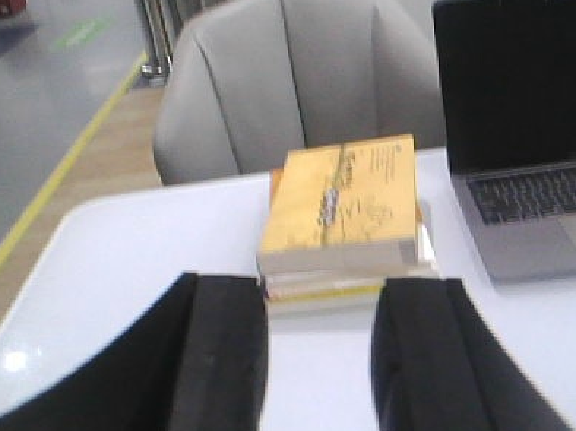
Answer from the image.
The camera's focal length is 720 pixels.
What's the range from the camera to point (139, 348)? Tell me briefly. The distance from the camera to point (139, 348) is 9cm.
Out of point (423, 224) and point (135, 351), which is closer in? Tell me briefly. Of point (423, 224) and point (135, 351), the shallower in depth is point (135, 351).
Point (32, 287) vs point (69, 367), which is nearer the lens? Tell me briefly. Point (32, 287) and point (69, 367) differ in depth, and the closer of them is point (69, 367).
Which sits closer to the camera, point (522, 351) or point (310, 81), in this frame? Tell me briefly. Weighing point (522, 351) against point (310, 81) for camera distance, the nearer is point (522, 351).
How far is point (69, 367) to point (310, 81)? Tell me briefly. The actual distance between point (69, 367) and point (310, 81) is close to 66cm.
